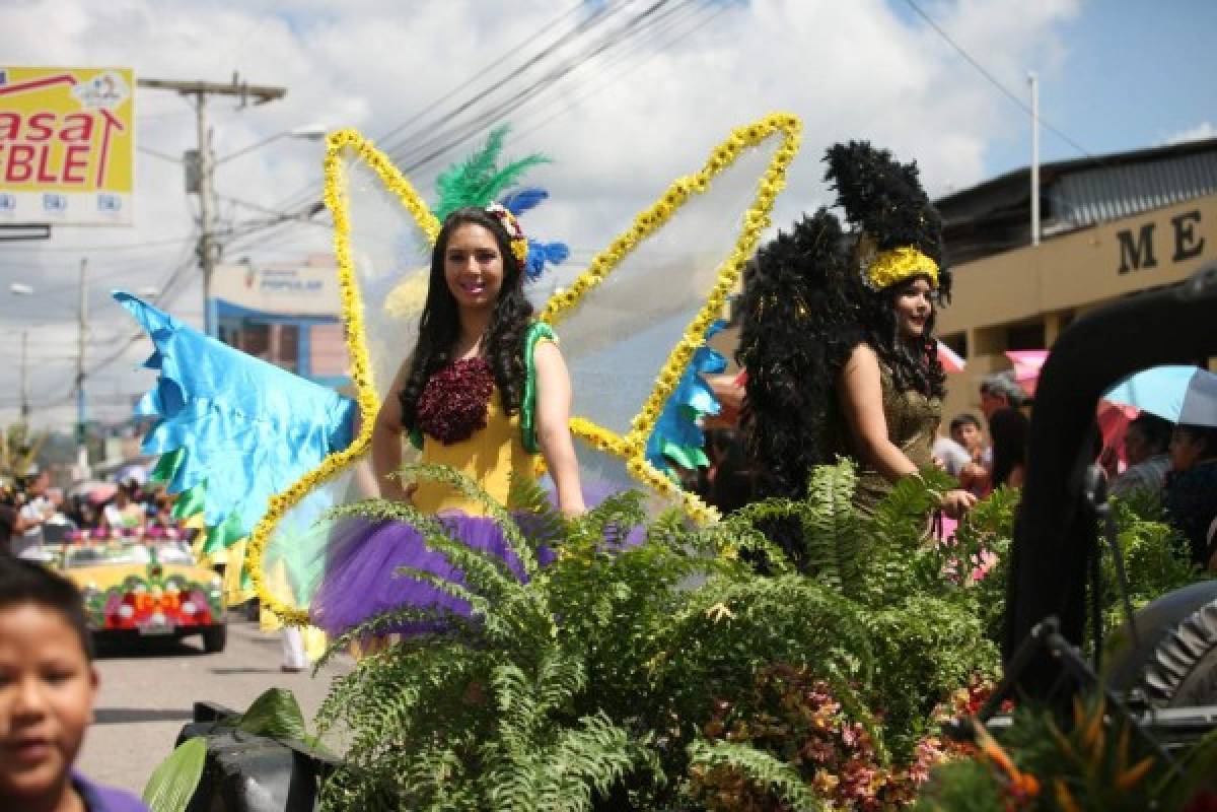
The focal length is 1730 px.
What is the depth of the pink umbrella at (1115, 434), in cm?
970.3
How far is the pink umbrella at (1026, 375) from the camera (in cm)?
1085.2
